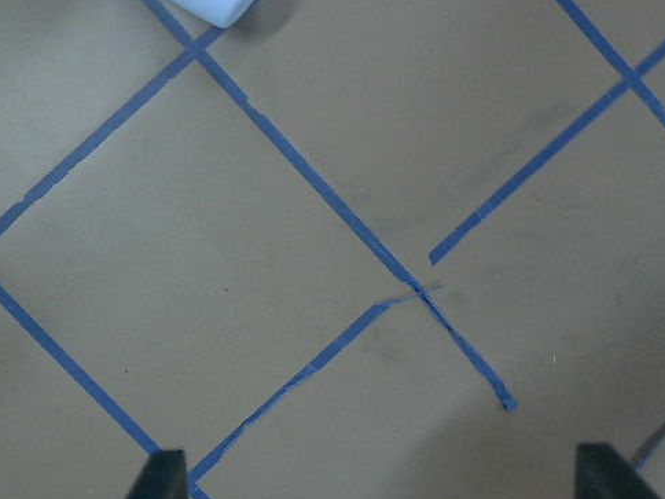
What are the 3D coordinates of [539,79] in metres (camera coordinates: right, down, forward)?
(0.161, -0.133, 0.494)

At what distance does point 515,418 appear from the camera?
1.697 feet

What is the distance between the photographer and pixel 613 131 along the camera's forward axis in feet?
1.643

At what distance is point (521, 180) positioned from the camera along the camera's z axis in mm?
501

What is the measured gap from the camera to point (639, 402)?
52.2 cm

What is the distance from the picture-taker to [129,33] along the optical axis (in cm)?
47.5

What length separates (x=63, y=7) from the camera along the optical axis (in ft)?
1.545

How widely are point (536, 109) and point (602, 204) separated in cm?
9.2

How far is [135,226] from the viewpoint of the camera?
1.600ft

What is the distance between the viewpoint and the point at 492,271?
50.6 centimetres

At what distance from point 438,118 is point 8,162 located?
12.97 inches

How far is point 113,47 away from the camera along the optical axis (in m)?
0.475

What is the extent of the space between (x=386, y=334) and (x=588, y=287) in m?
0.166

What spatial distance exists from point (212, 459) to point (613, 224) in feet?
1.207

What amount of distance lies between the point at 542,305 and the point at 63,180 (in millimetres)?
384

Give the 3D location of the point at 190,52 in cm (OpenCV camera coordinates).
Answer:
(-10.8, -14.9, 47.9)

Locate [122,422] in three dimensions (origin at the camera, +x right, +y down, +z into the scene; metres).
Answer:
(-0.163, 0.135, 0.501)

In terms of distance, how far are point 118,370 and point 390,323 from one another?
215mm

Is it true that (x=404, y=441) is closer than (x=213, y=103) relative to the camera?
No
